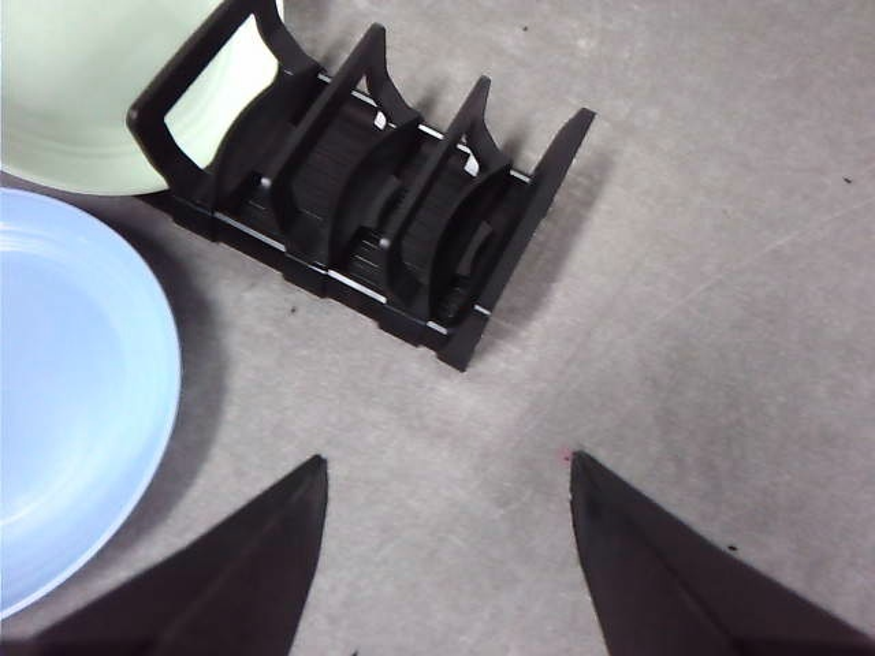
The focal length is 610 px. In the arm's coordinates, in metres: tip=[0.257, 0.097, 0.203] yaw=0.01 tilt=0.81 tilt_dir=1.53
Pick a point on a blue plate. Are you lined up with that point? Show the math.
Blue plate: pixel (67, 397)
Spot straight below the gripper: (423, 553)
Error right in the picture ≈ -0.165 m
Error up in the picture ≈ 0.065 m
Picture right, in the arm's axes = (cos(yaw), sin(yaw)) = (cos(0.01), sin(0.01)) = (1.000, 0.010)
Picture up, in the arm's axes = (-sin(yaw), cos(yaw)) = (-0.010, 1.000)
Move = error right × picture right + error up × picture up = -0.165 × (1.000, 0.010) + 0.065 × (-0.010, 1.000) = (-0.166, 0.063) m
Goal = tip + move = (0.257, 0.097) + (-0.166, 0.063) = (0.091, 0.160) m
Length of the move = √((-0.166)² + 0.063²) = 0.178 m
Lined up (within 0.02 m)? 0.178 ≥ 0.02, so no
